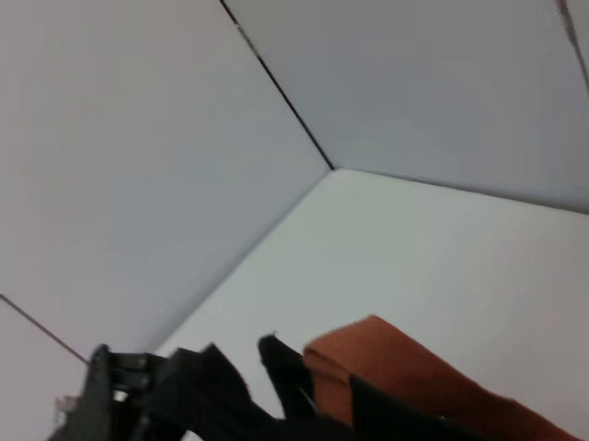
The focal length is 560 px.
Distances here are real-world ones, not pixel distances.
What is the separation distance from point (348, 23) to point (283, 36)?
12.1 centimetres

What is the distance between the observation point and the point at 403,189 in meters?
0.649

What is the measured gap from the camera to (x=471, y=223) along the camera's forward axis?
21.46 inches

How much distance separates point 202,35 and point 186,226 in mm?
231

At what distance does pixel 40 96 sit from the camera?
1.907ft

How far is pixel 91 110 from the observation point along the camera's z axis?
0.612 meters

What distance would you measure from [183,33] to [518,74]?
389 millimetres

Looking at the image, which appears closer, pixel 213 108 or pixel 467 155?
pixel 467 155

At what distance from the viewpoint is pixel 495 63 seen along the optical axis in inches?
17.04

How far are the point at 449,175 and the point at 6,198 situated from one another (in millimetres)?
465

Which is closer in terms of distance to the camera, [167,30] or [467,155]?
[467,155]

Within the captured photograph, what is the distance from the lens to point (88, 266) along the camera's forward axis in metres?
0.647

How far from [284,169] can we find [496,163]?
1.017 ft

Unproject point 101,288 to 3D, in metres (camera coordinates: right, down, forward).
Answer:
(-0.234, 0.079, 0.660)

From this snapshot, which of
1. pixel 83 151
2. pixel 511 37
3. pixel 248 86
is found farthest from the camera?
pixel 248 86

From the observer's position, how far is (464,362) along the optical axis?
436 millimetres

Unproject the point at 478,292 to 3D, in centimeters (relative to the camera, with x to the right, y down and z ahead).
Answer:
(15.1, 6.1, 47.8)

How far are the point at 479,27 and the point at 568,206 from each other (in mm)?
187

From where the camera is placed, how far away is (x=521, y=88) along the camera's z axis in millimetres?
434

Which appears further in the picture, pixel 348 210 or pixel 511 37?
pixel 348 210

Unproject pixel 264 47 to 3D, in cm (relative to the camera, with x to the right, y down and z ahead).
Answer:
(-4.4, -21.3, 68.0)

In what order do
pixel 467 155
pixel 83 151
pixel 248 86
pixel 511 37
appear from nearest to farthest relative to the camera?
pixel 511 37, pixel 467 155, pixel 83 151, pixel 248 86

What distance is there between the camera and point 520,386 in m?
0.398
